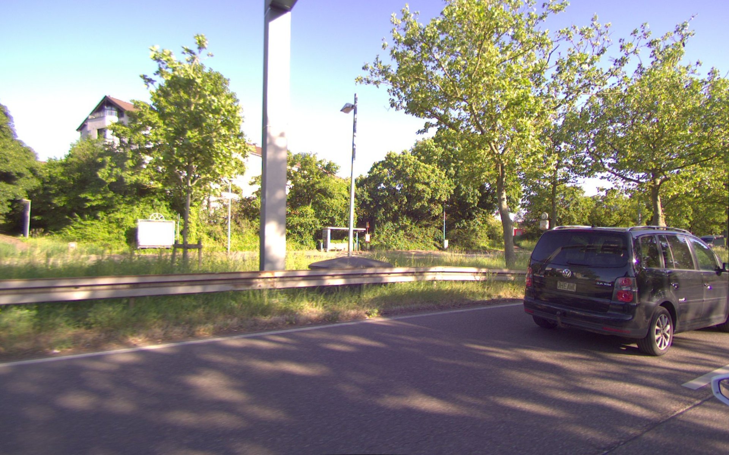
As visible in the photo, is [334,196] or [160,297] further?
[334,196]

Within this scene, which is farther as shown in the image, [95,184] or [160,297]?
[95,184]

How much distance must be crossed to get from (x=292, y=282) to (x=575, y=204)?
193 ft

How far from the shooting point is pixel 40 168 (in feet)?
108

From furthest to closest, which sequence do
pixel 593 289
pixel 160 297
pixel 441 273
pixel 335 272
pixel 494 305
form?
1. pixel 441 273
2. pixel 335 272
3. pixel 160 297
4. pixel 494 305
5. pixel 593 289

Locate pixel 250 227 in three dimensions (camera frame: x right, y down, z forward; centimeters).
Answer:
(-1131, -24, 3632)

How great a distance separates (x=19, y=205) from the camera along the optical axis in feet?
116

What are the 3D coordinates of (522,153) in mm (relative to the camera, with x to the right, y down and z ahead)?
(5457, -2584, 13117)

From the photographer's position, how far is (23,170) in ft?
103

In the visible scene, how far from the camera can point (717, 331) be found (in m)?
6.07

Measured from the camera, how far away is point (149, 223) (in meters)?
29.2

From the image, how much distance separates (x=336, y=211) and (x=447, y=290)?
97.2 feet

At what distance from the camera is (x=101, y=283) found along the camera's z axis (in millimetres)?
5359

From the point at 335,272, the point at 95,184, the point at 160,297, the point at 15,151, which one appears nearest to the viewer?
the point at 160,297

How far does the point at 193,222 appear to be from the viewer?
32.7 meters

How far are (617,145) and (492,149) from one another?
11233 mm

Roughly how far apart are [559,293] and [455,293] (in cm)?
372

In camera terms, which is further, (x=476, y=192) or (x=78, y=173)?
(x=476, y=192)

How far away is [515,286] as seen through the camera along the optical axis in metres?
4.76

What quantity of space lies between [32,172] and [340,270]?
1594 inches

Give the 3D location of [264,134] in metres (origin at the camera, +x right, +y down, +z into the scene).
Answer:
(-1.97, -1.77, 7.16)

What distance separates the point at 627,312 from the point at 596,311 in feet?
3.35

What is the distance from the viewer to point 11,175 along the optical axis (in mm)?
32802
